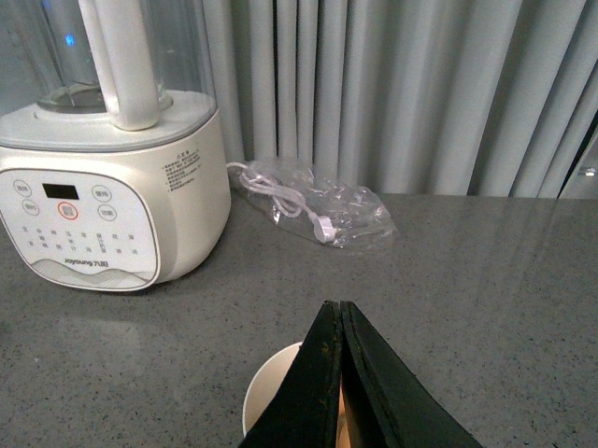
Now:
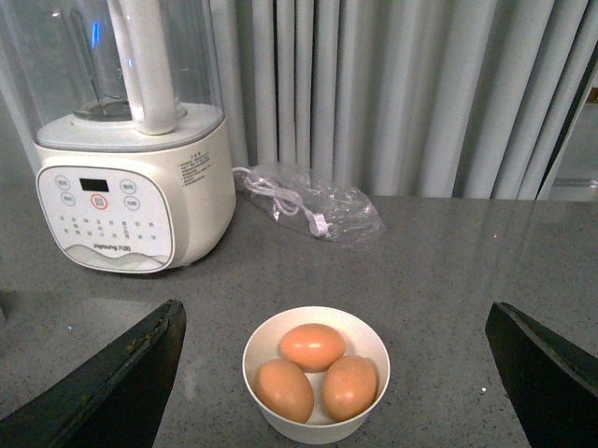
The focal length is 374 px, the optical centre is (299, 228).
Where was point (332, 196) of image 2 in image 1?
[339, 197]
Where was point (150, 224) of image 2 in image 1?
[130, 236]
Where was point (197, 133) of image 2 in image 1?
[185, 127]
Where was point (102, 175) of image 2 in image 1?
[70, 179]
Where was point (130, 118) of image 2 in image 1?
[104, 109]
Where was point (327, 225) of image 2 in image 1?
[334, 230]
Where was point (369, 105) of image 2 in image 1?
[379, 93]
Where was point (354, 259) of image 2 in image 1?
[365, 269]
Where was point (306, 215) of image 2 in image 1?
[309, 217]
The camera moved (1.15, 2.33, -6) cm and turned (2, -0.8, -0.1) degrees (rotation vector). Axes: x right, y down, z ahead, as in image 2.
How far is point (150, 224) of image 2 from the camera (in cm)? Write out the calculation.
Match in image 1: (130, 236)
Lens distortion: small
Corrected for the turn = (130, 236) rotated by (-2, 0.8, 0.1) degrees = (136, 249)
Disparity in y = 249 - 224 = 25 px
Pixels from centre = 249 - 228 = 21 px
Depth = (focal length × move down - pixels from centre × move ahead) / disparity = (374 × 2.33 - 21 × (-6)) / 25 = (871.42 - (-126)) / 25 = 997.42 / 25 = 39.9 cm
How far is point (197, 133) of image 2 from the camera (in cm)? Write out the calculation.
Match in image 1: (185, 127)
Lens distortion: small
Corrected for the turn = (185, 127) rotated by (-2, 0.8, 0.1) degrees = (192, 141)
Disparity in y = 141 - 133 = 8 px, too small to triangulate
Estimated depth ≈ 40.3 cm
